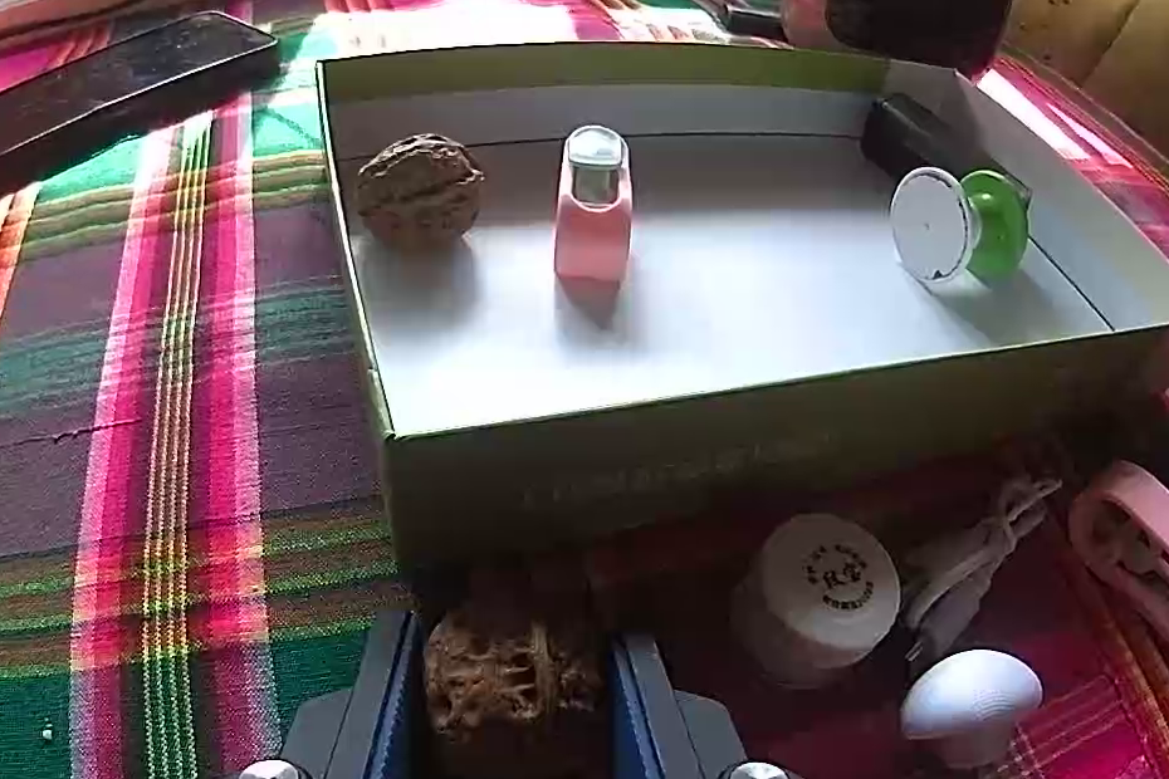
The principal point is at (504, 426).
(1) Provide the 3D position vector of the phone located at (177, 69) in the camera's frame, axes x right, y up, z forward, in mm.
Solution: [-125, 139, 250]
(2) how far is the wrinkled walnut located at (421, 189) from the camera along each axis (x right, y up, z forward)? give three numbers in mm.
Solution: [-21, 59, 177]
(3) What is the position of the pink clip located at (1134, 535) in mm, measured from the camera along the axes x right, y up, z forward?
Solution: [146, -23, 136]
